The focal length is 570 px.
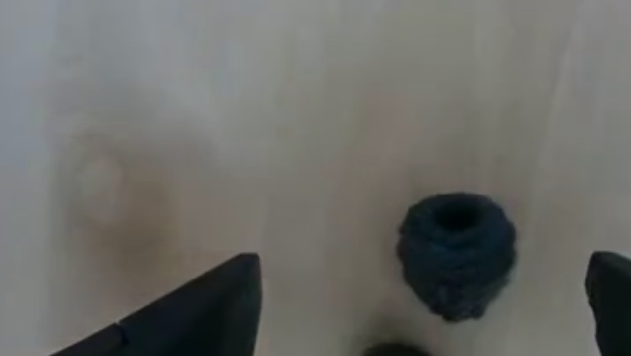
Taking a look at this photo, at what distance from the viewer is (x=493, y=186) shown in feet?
0.37

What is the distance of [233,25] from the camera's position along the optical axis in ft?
0.36

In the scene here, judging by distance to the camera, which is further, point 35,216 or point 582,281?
point 35,216

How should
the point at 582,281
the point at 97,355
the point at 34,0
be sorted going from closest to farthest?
the point at 97,355, the point at 582,281, the point at 34,0

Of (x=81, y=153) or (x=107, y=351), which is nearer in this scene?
(x=107, y=351)

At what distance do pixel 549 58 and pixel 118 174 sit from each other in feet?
0.29

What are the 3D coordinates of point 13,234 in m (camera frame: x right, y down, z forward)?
(-0.060, 0.011, 0.117)

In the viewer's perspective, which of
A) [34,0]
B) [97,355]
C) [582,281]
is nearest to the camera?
[97,355]

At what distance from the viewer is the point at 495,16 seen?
109 mm

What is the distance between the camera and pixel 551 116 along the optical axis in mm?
111

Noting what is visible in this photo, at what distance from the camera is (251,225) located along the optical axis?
0.12 metres

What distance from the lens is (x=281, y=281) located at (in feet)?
0.39

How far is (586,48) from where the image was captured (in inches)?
4.31

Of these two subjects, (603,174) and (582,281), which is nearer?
(582,281)

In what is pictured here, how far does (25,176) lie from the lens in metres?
0.12

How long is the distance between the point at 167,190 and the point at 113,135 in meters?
0.01

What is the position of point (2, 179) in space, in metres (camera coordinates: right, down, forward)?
(-0.061, 0.000, 0.115)

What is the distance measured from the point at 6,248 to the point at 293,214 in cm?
5.8

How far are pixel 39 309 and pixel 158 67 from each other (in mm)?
55

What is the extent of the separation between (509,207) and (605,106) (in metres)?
0.03

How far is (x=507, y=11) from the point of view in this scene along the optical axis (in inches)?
4.28

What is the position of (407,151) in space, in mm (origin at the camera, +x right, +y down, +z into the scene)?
(19, -5, 113)

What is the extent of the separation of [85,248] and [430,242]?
0.07 metres
